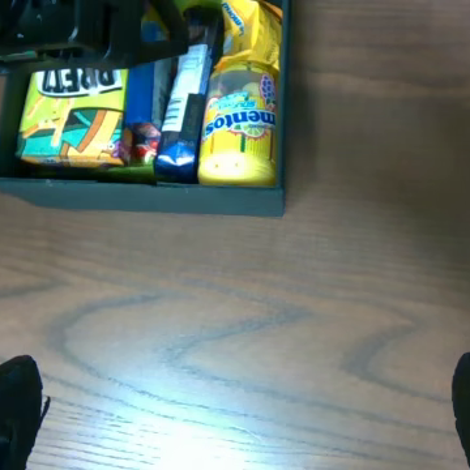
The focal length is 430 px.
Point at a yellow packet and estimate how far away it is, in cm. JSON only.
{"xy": [251, 21], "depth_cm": 31.7}
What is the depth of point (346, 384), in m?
0.313
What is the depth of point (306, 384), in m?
0.316
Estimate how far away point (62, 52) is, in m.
0.190
